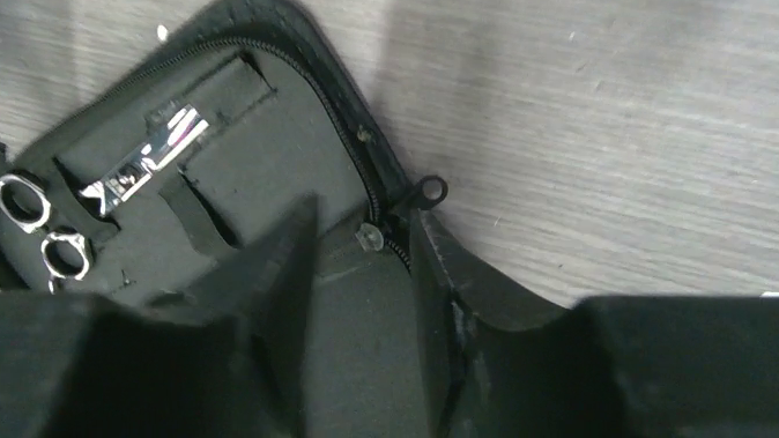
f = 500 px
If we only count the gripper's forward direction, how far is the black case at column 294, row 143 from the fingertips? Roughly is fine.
Approx. 4 cm.
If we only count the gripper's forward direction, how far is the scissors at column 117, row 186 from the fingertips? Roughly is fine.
Approx. 4 cm.
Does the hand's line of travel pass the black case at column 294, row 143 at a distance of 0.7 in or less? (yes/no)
No
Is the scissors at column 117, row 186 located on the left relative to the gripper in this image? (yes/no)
Yes
